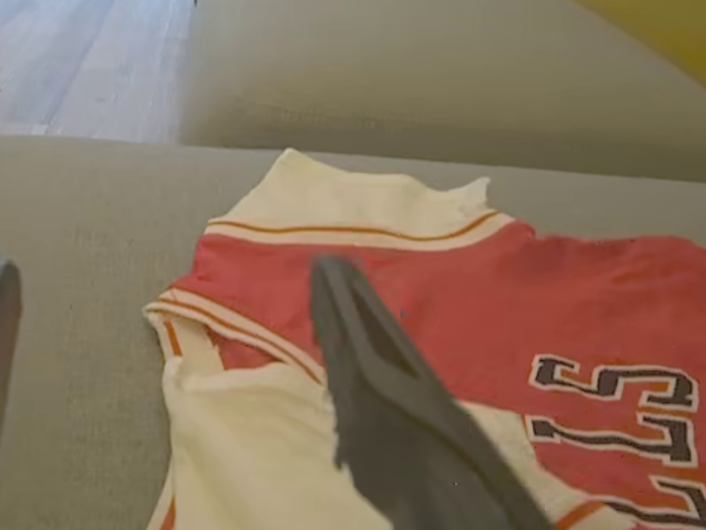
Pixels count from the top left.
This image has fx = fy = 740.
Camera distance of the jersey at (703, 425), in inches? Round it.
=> 13in
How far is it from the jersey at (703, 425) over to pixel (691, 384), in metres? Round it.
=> 0.02m
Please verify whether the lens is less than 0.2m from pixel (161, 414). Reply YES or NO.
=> NO
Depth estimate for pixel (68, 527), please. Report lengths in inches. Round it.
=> 9in
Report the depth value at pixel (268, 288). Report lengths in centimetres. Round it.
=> 35cm
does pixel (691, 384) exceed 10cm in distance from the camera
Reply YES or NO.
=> YES
